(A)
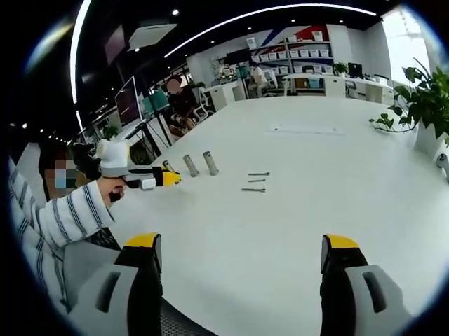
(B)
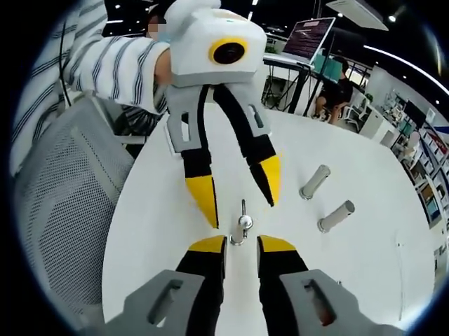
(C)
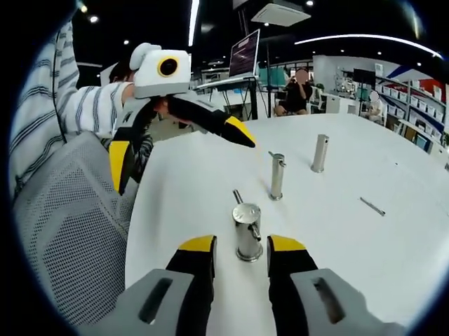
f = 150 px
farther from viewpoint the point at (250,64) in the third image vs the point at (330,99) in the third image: The point at (330,99) in the third image.
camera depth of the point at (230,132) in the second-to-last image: 31.6 cm.
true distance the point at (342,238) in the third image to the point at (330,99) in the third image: 358.1 cm.
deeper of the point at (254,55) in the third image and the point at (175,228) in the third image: The point at (254,55) in the third image.
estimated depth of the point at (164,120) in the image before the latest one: 32.8 cm.
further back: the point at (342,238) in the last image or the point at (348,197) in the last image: The point at (348,197) in the last image.
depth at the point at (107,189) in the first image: 21.1 cm.
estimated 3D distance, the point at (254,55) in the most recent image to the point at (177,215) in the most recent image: 64.2 cm.
